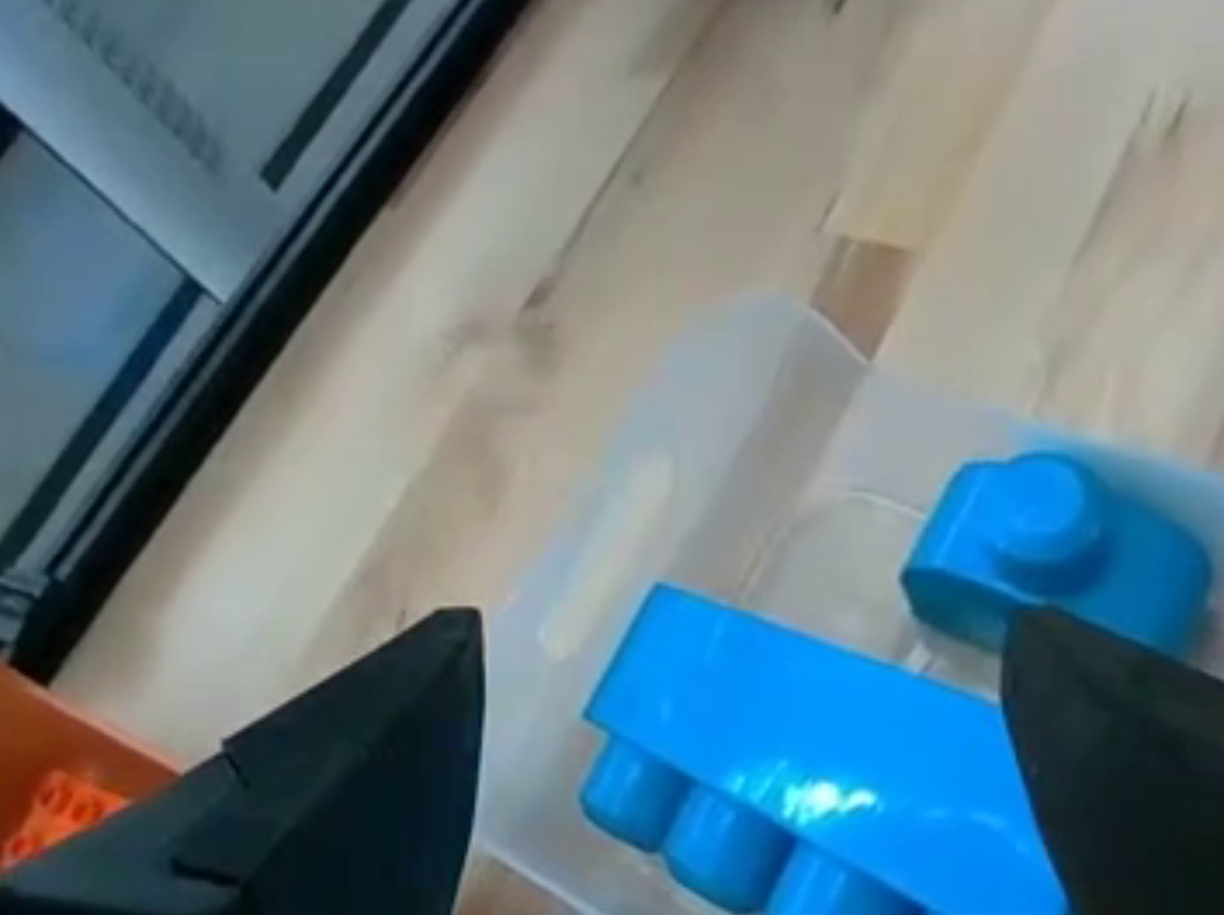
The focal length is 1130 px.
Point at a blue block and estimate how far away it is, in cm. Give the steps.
Position in the image: (1038, 538)
Endpoints: (918, 548), (1209, 559)
Size in the image = √((1209 − 918)² + (559 − 548)²) = 291 px
Actual size ≈ 6.2 cm
Depth = focal length × actual size / size in the image = 1130 × 6.2 / 291 = 24.1 cm
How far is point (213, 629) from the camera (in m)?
0.382
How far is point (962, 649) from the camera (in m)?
0.286
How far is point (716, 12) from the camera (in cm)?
44.7
